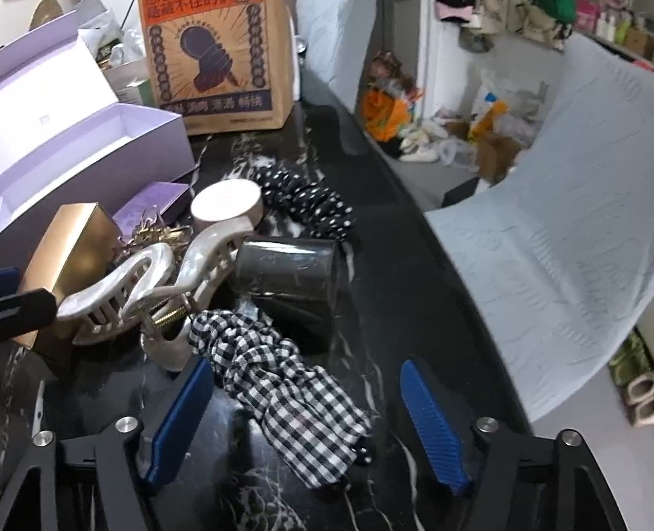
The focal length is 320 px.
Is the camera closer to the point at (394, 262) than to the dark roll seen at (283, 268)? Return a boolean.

False

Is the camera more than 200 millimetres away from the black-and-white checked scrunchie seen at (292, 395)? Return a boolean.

False

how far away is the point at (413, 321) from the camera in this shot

163 millimetres or so.

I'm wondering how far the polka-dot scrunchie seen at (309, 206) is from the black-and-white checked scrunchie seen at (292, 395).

Close to 124 millimetres.

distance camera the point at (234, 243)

It's roughly 169 millimetres from the lens.

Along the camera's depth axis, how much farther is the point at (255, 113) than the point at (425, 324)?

Approximately 156 millimetres.

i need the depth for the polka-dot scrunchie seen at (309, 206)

Roughly 200 millimetres from the viewpoint.

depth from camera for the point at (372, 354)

About 151 millimetres.

